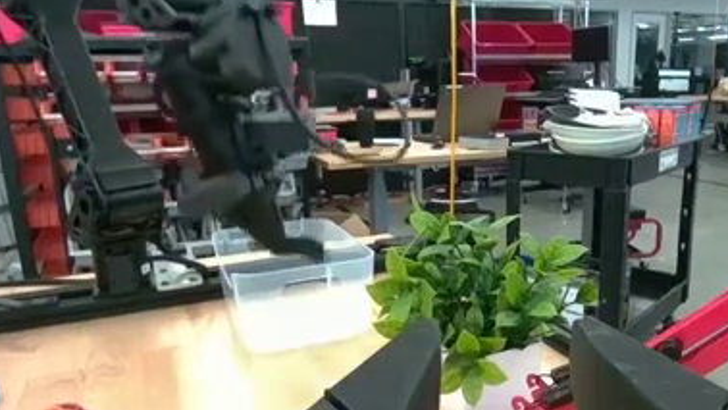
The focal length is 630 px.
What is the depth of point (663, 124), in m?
2.111
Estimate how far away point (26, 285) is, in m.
0.697
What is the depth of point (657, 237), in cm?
271.6
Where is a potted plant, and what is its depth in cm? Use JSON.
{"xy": [497, 289], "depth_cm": 39.8}
